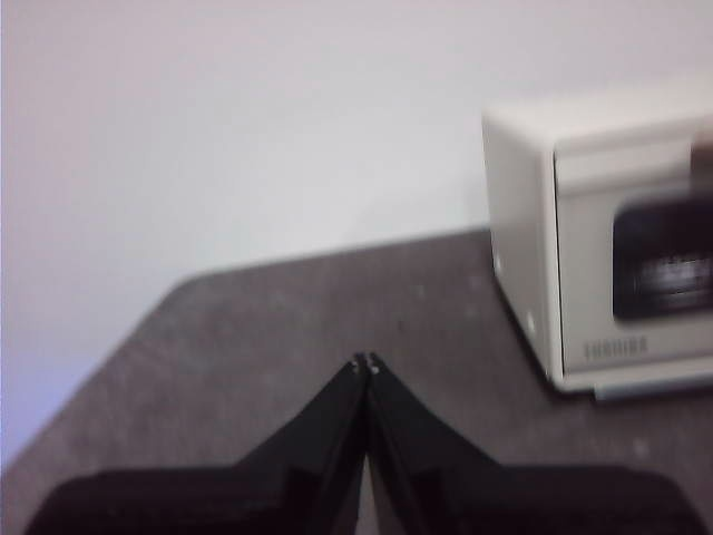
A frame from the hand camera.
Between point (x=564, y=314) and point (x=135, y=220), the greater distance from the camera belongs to point (x=135, y=220).
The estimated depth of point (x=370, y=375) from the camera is 4.5 inches.
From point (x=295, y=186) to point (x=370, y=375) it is 26.8 inches.
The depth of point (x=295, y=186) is 30.3 inches.
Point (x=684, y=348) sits 13.6 inches from the camera.
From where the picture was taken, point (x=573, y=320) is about 13.3 inches away.
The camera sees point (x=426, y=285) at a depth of 24.6 inches.
